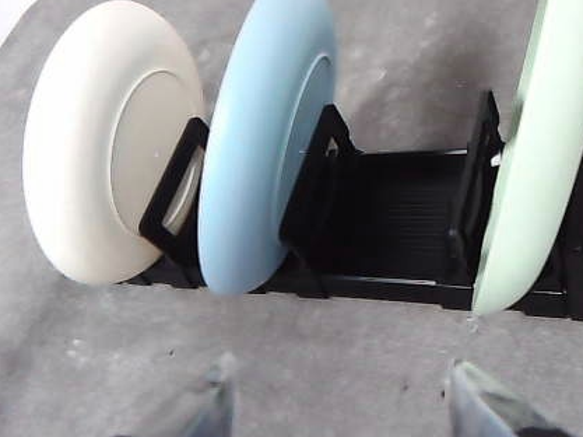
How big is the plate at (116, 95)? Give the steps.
Actual size ≈ 18.1 cm
Edge pixels: (65, 273), (147, 9)
Size in the image = √((147 - 65)² + (273 - 9)²) = 276 px
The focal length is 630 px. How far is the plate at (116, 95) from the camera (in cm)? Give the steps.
Distance from the camera = focal length × actual size / size in the image = 630 × 18.1 / 276 = 41.3 cm
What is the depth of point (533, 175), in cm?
23.5
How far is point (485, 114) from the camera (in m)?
0.366
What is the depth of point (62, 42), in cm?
36.9
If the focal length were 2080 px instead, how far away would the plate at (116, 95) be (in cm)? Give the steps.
Distance from the camera = focal length × actual size / size in the image = 2080 × 18.1 / 276 = 136.4 cm
